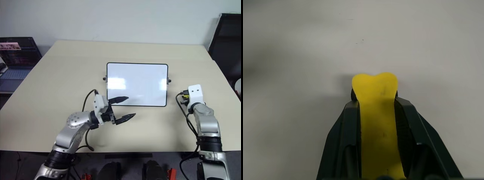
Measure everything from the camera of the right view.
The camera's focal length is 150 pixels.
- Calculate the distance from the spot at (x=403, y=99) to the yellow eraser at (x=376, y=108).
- about 0.017 metres
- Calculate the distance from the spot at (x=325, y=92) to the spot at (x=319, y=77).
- about 0.014 metres
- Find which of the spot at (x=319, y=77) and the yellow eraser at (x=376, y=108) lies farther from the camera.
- the spot at (x=319, y=77)
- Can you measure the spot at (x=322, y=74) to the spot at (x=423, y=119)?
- about 0.081 metres
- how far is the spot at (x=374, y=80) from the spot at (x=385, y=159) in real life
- about 0.051 metres
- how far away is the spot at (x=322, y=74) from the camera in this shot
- about 0.118 metres
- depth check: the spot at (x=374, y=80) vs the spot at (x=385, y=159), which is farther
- the spot at (x=374, y=80)
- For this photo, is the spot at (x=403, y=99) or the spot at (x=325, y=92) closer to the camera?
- the spot at (x=403, y=99)
